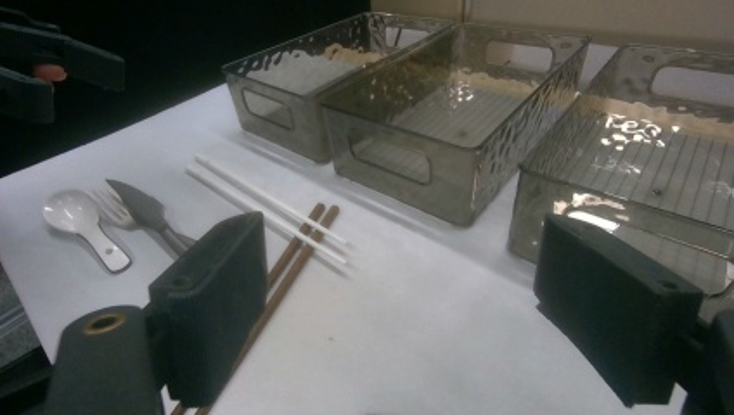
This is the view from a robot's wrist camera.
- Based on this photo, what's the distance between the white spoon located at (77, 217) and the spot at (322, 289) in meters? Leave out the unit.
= 0.246
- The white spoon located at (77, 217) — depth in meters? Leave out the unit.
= 0.339
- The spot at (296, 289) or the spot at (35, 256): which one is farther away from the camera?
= spot at (35, 256)
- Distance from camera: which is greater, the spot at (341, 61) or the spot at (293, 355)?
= spot at (341, 61)
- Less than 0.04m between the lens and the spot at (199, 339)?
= no
